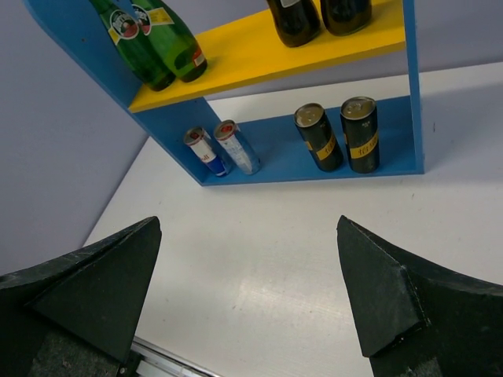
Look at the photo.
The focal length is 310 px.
How much lateral travel brings the tool tip in line with the dark can at pixel (311, 121) in centimetres? Return JSON. Positive means right.
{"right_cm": 9.4}
From the tips of the fingers, how far forward along the approach axis is the green bottle at pixel (170, 35) in centimetres? Return JSON.
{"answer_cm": 40.5}
What distance is the dark can at pixel (311, 121) from the camera at in centimetres? Return JSON.
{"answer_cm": 52.6}
